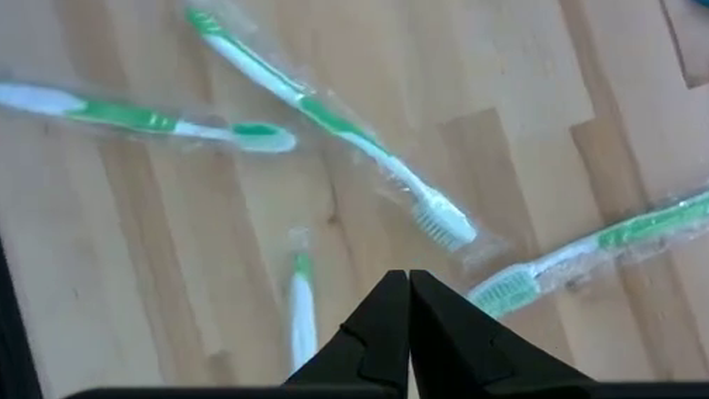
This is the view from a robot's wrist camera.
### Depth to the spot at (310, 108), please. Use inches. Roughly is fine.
I'd estimate 9in.

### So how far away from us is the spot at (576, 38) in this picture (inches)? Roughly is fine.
Approximately 9in.

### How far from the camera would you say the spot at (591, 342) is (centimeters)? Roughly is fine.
21cm or so.

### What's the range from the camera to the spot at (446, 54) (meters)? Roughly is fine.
Somewhere near 0.23m.

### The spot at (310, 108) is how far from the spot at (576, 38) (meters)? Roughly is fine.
The distance is about 0.13m.

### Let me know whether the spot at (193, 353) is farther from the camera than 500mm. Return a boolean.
false

